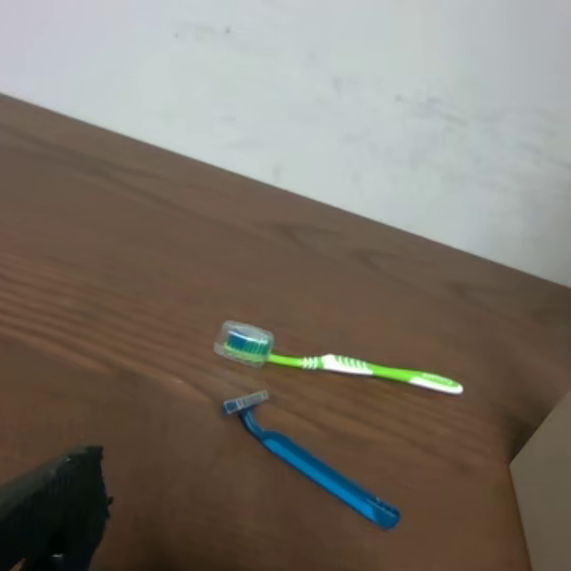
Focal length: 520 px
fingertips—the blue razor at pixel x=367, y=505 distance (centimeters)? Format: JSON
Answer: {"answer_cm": 20.3}
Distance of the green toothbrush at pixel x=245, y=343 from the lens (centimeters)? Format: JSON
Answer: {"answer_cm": 34.0}
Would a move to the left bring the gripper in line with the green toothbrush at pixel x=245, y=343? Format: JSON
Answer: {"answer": true}
